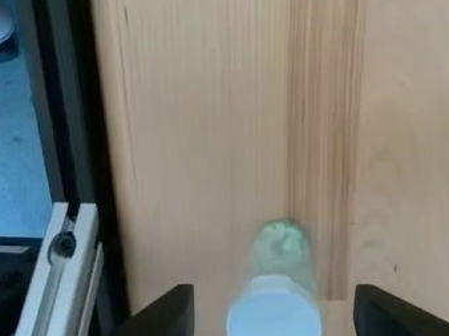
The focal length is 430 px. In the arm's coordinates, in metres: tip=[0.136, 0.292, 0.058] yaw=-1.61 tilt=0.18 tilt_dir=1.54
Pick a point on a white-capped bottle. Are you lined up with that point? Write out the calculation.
White-capped bottle: at (275, 314)
Where the gripper would land: (287, 294)
Error right in the picture ≈ -0.003 m
Error up in the picture ≈ -0.005 m
Picture right, in the arm's axes = (cos(yaw), sin(yaw)) = (cos(-1.61), sin(-1.61)) = (-0.039, -0.999)
Picture up, in the arm's axes = (-sin(yaw), cos(yaw)) = (0.999, -0.039)
Move = error right * picture right + error up * picture up = -0.003 * (-0.039, -0.999) + (-0.005) * (0.999, -0.039) = (-0.005, 0.003) m
New position = tip + move = (0.136, 0.292) + (-0.005, 0.003) = (0.131, 0.295) m
Distance to move = sqrt((-0.005)^2 + 0.003^2) = 0.006 m
Lined up (within 0.02 m)? 0.006 < 0.02, so yes
